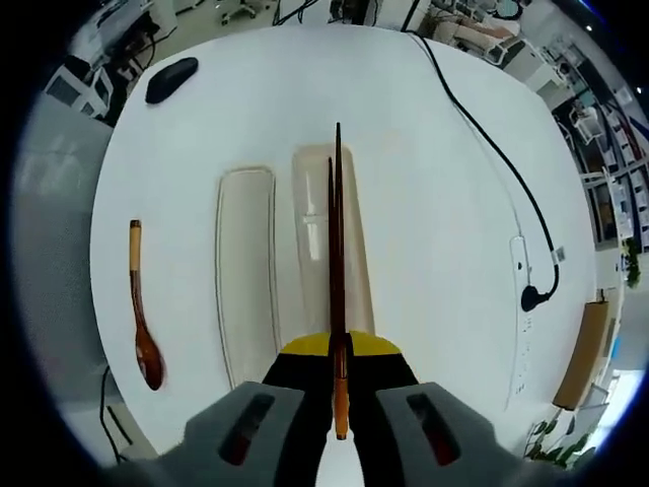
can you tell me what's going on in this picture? a gripper with yellow-tipped fingers is holding a pair of dark chopsticks over a white table with an open cutlery case, a spoon, a black mouse and a power strip on it.
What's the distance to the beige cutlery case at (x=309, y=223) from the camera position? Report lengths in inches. I'd estimate 7.4 in.
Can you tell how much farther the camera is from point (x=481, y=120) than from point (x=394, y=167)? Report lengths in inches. The gap is 1.8 in.
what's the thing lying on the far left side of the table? a wooden spoon
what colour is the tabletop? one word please white
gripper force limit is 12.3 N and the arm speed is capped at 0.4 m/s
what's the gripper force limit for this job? the gripper force limit is 12.3 N.
